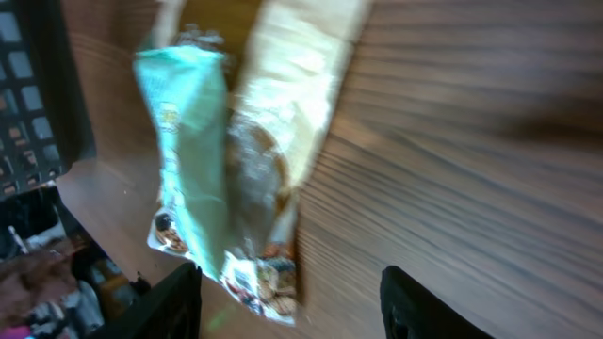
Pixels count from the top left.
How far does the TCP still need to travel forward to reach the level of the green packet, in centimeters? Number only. 6.7
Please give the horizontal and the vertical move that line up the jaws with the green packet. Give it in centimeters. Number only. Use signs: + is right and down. -5.3, -5.4
